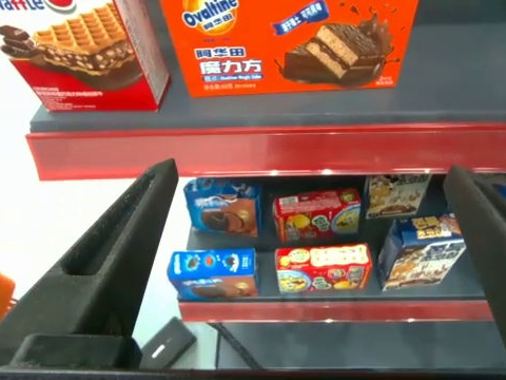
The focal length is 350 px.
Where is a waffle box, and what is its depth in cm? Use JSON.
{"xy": [78, 45], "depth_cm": 23.5}
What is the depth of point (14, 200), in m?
1.36
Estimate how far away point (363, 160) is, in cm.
27.7
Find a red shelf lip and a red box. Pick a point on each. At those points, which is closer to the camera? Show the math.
Red shelf lip: pixel (415, 147), depth ≈ 27.1 cm
Red box: pixel (315, 268), depth ≈ 53.3 cm
Depths: 27.1 < 53.3
Closer to the camera: red shelf lip
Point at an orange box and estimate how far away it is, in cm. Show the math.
Pixel: (291, 45)
Edges: (175, 48), (405, 48)
Apparent span = 405 - 175 = 230 px
Real span ≈ 17.2 cm
Depth = focal length × real span / apparent span = 350 × 17.2 / 230 = 26.2 cm
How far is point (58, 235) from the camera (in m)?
1.26
